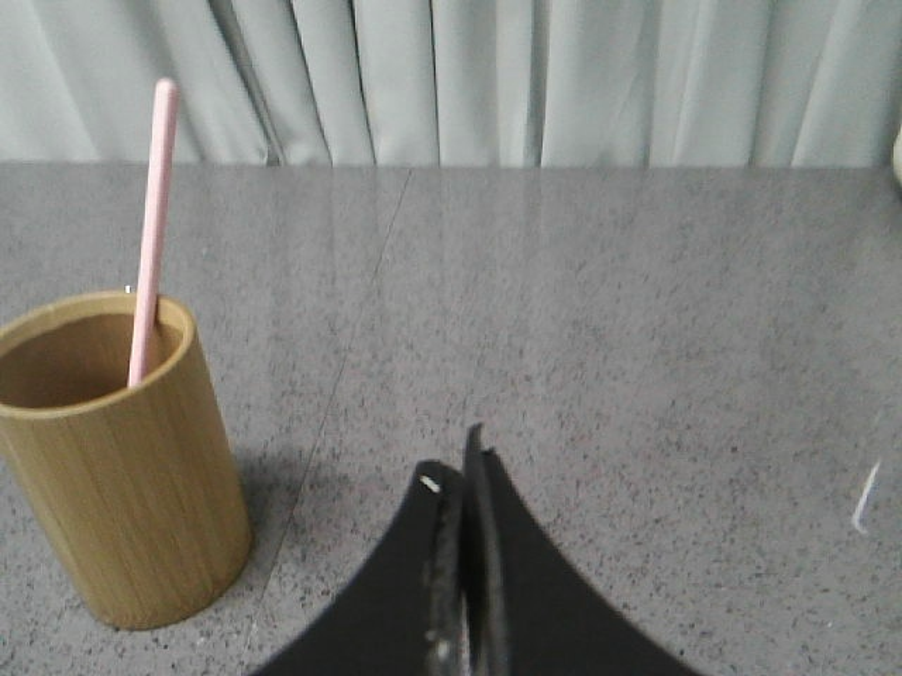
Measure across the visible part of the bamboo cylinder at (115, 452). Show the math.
True size ≈ 14.8 cm
Opposite edges: (72, 297), (163, 624)
Apparent size = √((163 - 72)² + (624 - 297)²) = 339 px
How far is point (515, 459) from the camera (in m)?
0.390
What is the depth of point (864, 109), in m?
0.673
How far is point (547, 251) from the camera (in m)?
0.584
